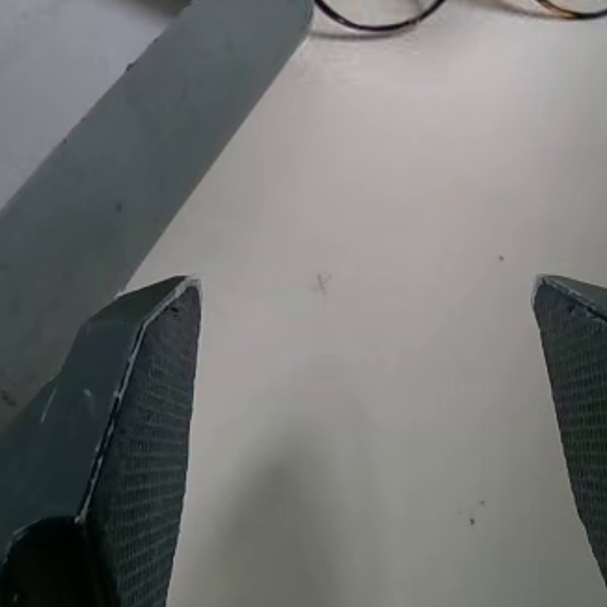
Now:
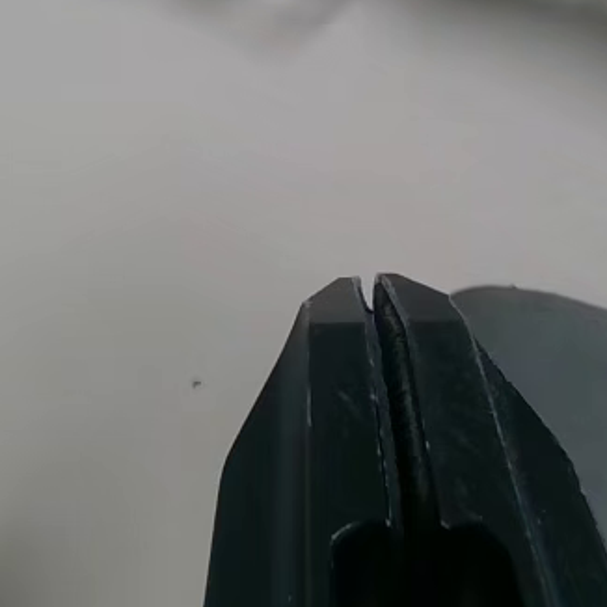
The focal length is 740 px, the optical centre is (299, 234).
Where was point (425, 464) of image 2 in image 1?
on the gripper
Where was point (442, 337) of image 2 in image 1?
on the gripper
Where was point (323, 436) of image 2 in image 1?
on the gripper
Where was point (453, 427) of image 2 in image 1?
on the gripper
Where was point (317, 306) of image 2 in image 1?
on the gripper
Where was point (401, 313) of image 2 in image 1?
on the gripper
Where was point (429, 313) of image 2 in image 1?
on the gripper
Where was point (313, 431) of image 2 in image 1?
on the gripper
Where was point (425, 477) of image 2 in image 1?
on the gripper
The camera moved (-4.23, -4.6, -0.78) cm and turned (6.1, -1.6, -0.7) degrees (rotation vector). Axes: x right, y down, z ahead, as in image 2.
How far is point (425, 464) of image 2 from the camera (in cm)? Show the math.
Same point in image 1: it moves with the camera, so can't triangulate
Estimated depth ≈ 6.2 cm
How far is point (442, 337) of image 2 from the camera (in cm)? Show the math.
Same point in image 1: it moves with the camera, so can't triangulate
Estimated depth ≈ 7.5 cm
